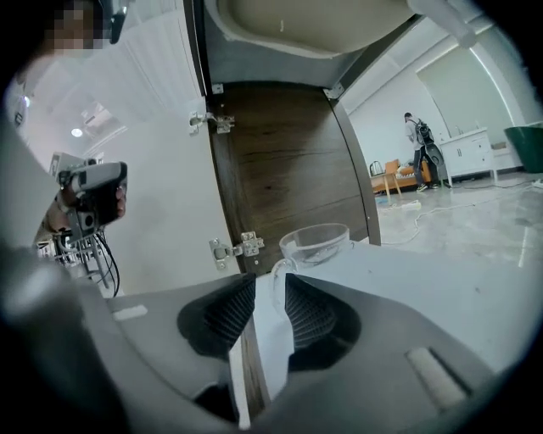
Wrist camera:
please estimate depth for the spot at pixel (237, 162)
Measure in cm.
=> It's about 27.1 centimetres away.
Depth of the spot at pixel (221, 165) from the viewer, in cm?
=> Somewhere near 26.2 centimetres.
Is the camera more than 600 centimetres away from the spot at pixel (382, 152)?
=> Nope.
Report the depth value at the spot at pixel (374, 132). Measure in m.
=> The spot at pixel (374, 132) sits about 2.711 metres away.
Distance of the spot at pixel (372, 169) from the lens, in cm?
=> Somewhere near 164.2 centimetres.
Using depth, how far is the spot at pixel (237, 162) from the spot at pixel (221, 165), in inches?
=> Looks like 1.4 inches.
